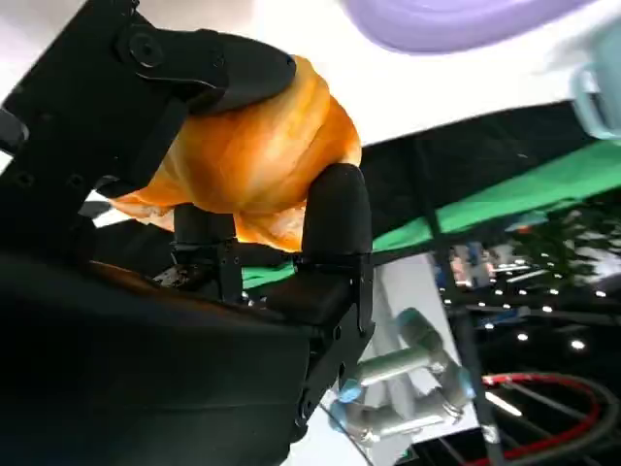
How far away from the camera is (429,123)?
0.41 meters

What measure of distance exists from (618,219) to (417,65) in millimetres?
3777

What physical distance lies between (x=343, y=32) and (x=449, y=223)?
0.60m

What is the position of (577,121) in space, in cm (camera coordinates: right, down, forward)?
(49.0, -21.2, 69.1)

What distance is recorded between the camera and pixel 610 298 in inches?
157.59

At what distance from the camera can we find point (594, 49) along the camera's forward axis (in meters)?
0.33

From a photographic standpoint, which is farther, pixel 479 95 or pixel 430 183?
pixel 430 183

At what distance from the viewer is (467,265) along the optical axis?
14.598ft

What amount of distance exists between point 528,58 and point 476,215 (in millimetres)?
465

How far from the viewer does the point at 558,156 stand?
0.70 metres

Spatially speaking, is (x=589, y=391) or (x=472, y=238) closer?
(x=472, y=238)

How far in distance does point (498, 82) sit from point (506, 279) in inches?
174.07

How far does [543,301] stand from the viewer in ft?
14.32

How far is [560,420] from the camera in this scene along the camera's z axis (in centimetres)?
324.3

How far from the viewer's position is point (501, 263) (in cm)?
418.4

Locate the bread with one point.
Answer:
(246,154)

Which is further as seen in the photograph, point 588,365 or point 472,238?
point 588,365

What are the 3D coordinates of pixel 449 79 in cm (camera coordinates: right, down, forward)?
(11.8, -13.4, 32.1)
